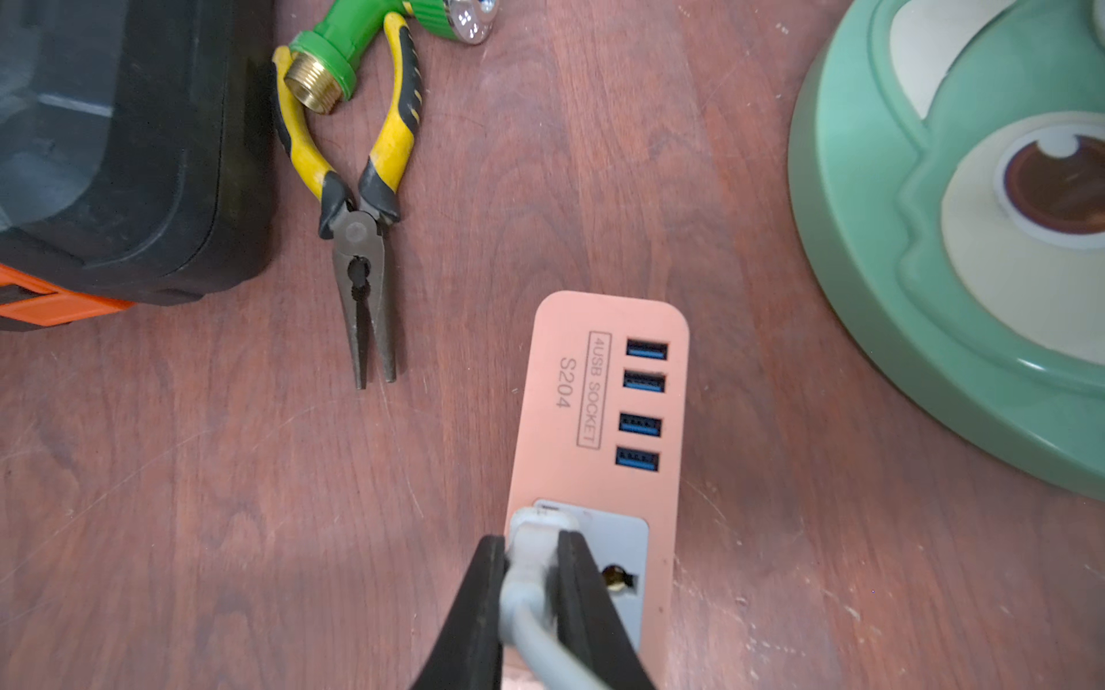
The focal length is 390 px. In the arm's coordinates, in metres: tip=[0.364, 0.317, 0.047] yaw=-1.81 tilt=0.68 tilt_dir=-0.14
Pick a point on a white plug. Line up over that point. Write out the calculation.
White plug: pixel (530, 574)
Spot straight below the gripper: (539, 561)
Offset right in the picture ≈ 0.000 m
Offset up in the picture ≈ 0.003 m
Picture right, in the arm's axes = (cos(yaw), sin(yaw)) = (cos(-1.81), sin(-1.81)) = (-0.237, -0.972)
Picture up, in the arm's axes = (-sin(yaw), cos(yaw)) = (0.972, -0.237)
Move = offset right · picture right + offset up · picture up = 0.000 · (-0.237, -0.972) + 0.003 · (0.972, -0.237) = (0.003, -0.001) m
New position = tip + move = (0.364, 0.317) + (0.003, -0.001) = (0.367, 0.316) m
Distance to move = √(0.003² + (-0.001)²) = 0.003 m
Lined up before the move (within 0.02 m)? 0.003 < 0.02, so yes
